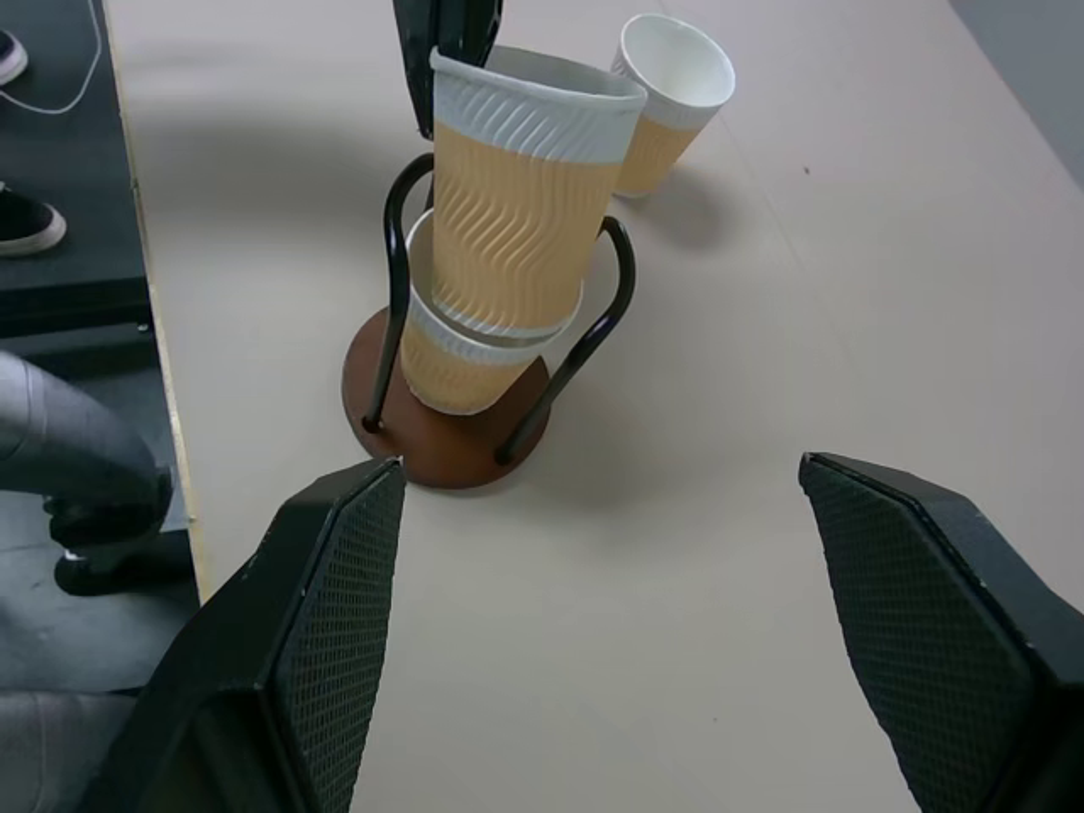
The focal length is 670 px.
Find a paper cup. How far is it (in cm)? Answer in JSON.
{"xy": [532, 134], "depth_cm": 18.6}
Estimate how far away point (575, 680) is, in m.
0.305
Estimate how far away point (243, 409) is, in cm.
30.8
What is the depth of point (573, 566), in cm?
32.7
